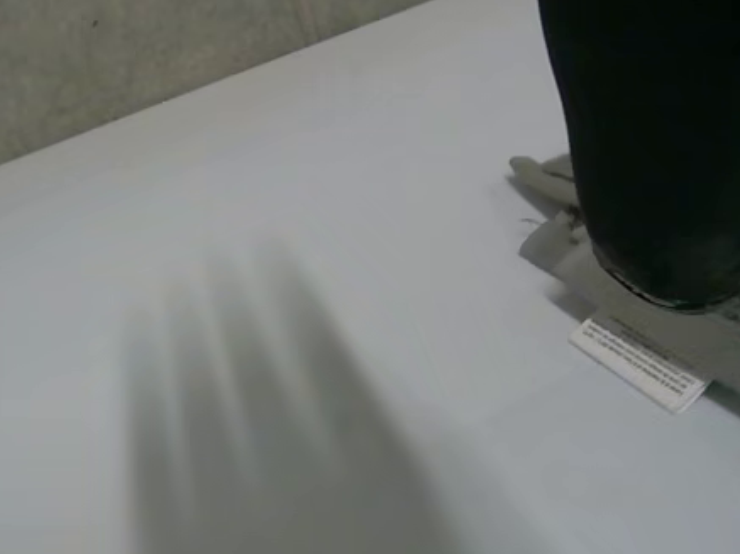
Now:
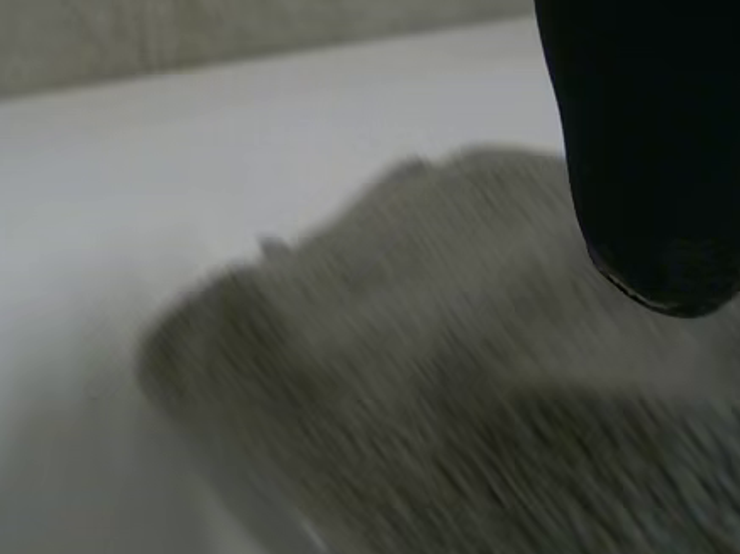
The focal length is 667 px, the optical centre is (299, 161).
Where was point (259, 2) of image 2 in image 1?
out of view
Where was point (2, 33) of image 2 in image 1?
[173, 30]
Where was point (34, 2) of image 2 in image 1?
out of view
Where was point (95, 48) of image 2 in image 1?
[256, 28]
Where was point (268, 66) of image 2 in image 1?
[421, 14]
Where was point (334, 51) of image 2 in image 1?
out of view
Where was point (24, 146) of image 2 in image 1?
[223, 129]
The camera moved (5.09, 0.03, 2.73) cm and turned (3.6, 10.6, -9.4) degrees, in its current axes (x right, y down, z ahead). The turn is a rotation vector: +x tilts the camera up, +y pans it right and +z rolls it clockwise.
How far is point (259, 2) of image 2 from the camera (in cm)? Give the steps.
Match in image 1: out of view, so can't triangulate
Depth: about 71.6 cm
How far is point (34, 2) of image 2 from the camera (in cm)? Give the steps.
Match in image 1: out of view, so can't triangulate
Depth: about 63.4 cm
